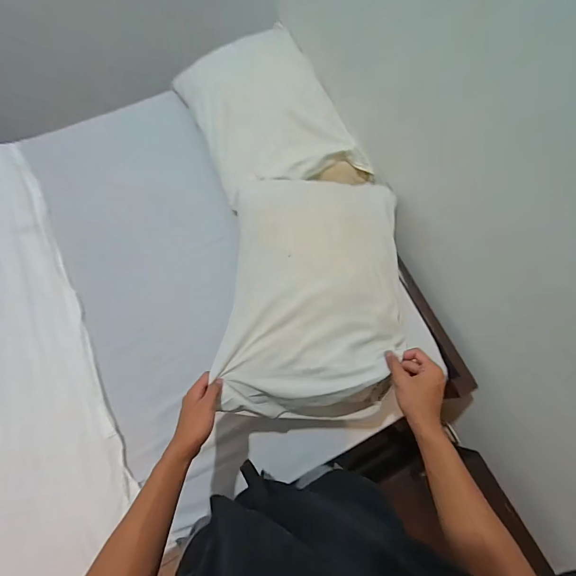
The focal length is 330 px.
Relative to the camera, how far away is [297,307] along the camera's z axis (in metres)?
0.653

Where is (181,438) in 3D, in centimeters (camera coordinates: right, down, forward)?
(-16.5, 23.3, 51.2)

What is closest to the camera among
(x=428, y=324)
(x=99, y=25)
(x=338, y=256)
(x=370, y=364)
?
(x=370, y=364)

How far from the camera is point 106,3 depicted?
1155 mm

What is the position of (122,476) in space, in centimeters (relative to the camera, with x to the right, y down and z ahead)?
(-36.0, 41.2, 72.4)

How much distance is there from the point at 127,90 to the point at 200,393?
4.269 ft

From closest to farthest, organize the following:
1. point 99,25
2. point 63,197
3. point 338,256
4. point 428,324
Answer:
point 338,256 < point 428,324 < point 63,197 < point 99,25

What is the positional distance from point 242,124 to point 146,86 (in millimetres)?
721

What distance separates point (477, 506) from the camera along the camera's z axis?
1.400 ft

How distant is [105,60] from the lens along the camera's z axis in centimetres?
123.6

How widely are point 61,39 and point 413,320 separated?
1.483 metres

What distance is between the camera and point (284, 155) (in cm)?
88.9

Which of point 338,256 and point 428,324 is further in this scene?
point 428,324

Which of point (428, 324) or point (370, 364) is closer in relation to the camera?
point (370, 364)

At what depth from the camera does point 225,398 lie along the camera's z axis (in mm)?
606

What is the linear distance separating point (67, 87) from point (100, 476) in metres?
1.321

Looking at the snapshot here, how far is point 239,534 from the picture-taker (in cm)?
34.9

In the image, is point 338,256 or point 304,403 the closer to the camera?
point 304,403

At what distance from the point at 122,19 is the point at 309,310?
1.320m

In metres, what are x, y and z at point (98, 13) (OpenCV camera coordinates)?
(-0.662, -0.958, 1.157)

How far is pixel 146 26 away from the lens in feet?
4.075

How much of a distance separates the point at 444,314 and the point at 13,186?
125.2 cm

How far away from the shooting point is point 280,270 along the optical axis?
679 mm
